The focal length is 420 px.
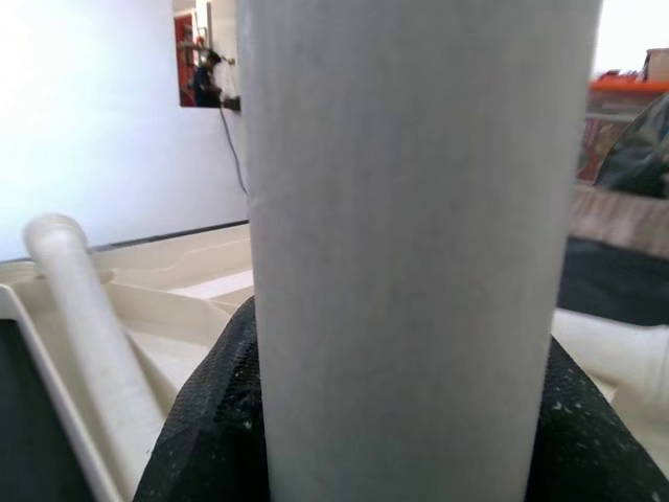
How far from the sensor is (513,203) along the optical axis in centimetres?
5.2

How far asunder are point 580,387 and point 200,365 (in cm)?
6.0

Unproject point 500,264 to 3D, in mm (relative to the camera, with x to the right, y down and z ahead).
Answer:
(21, 2, 54)

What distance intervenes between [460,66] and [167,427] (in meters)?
0.062

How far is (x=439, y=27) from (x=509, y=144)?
0.60 inches

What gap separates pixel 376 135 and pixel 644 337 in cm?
28.3

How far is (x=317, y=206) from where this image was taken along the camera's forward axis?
54 mm

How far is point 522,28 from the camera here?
0.151ft

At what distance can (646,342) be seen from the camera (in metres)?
0.254

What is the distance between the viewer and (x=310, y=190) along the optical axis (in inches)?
2.11

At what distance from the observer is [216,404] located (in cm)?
6.1

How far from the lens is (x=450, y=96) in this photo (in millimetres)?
47

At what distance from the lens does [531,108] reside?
0.161ft

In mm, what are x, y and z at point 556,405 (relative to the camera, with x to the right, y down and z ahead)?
(32, 22, 61)

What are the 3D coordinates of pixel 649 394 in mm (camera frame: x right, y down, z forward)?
(179, 83, 245)

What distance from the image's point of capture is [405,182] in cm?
5.0

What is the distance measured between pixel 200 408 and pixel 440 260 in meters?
0.040
